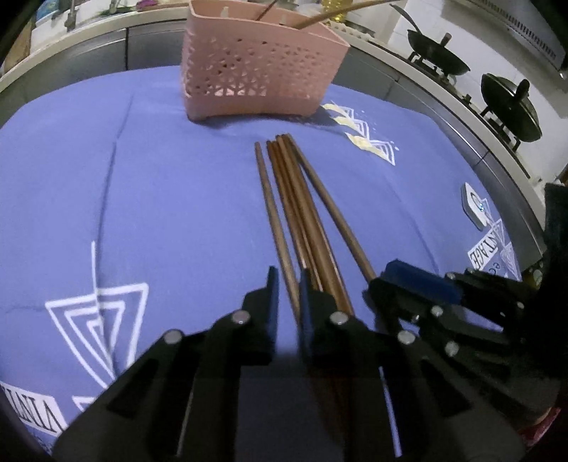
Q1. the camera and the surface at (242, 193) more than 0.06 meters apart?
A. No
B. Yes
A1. B

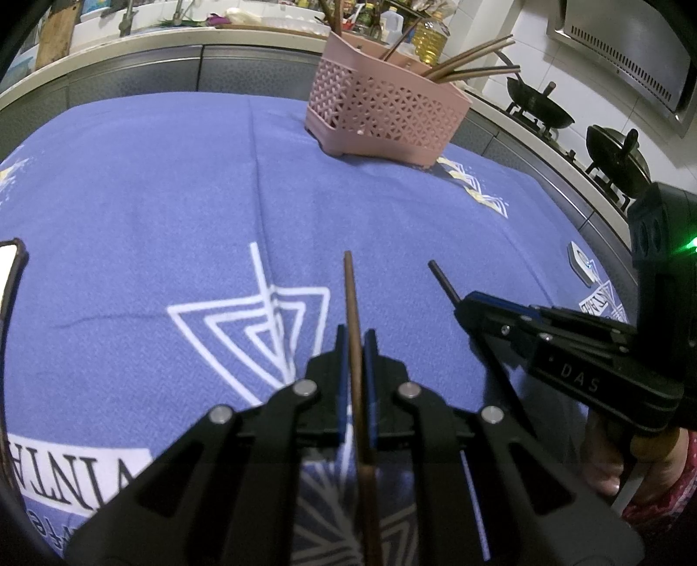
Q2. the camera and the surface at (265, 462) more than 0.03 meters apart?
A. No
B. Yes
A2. B

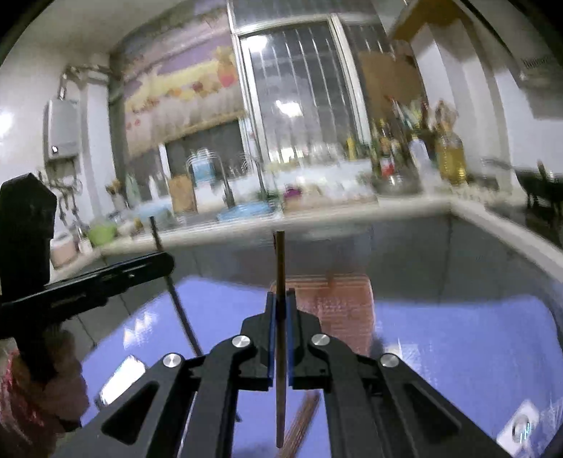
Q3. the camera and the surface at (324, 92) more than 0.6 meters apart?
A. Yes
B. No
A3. A

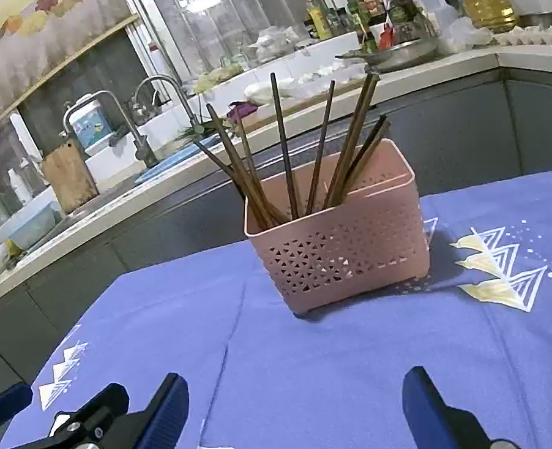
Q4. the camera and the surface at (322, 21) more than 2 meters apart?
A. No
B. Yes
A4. A

